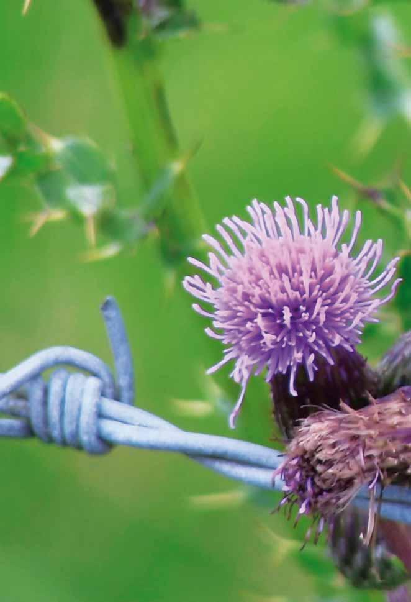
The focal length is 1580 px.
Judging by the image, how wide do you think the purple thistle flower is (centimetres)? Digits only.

1.9

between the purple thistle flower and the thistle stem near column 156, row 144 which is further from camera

thistle stem

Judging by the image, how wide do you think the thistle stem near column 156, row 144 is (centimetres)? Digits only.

0.6

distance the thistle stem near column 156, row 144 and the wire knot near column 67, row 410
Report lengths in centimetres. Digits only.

4.6

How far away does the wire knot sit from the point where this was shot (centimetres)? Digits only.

16.3

